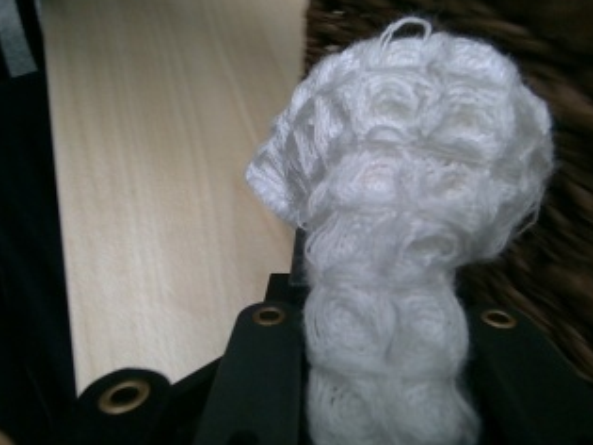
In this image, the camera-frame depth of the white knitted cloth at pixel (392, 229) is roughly 2.6 in.
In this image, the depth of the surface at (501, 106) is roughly 2.4 in.
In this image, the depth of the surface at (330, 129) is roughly 2.8 in.
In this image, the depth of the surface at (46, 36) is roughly 8.1 in.
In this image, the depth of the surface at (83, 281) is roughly 6.0 in.
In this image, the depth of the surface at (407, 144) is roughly 2.6 in.
